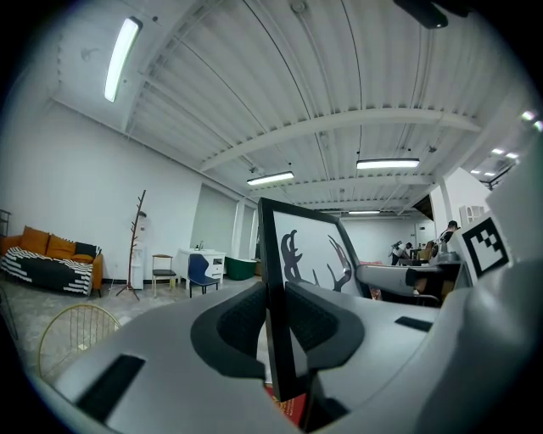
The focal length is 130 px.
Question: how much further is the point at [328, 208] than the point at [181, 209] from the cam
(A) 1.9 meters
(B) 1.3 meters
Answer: (A)

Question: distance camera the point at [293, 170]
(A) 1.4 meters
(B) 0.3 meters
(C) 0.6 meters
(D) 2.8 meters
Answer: (D)

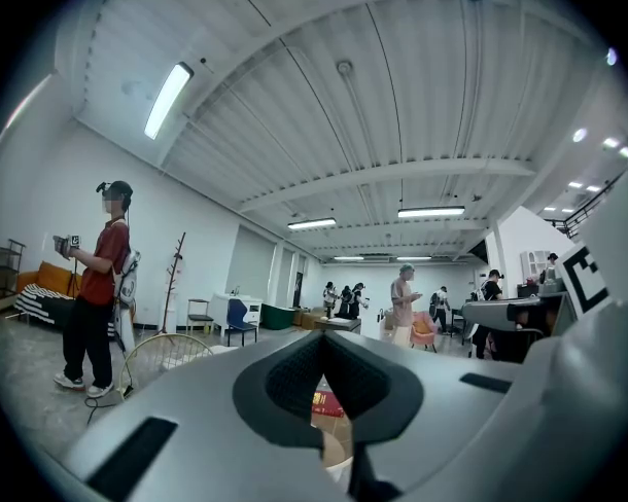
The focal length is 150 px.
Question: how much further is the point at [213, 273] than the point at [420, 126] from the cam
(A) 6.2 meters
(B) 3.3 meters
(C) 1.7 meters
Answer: (C)

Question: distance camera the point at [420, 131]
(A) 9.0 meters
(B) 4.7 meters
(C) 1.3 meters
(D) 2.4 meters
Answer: (C)

